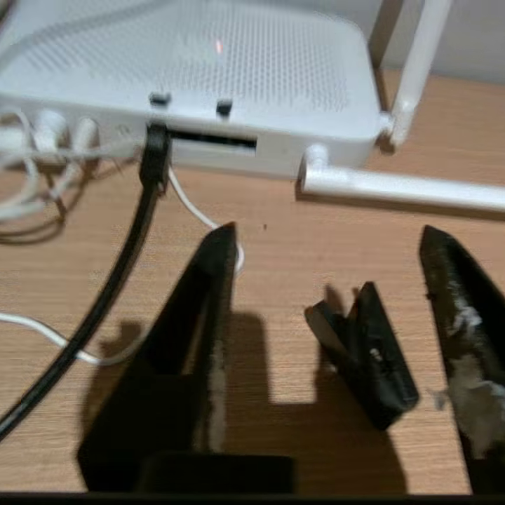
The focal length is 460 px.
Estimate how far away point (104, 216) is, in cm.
21.4
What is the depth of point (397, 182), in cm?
23.3
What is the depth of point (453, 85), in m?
0.339
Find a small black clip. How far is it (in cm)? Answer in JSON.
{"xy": [357, 339], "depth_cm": 18.3}
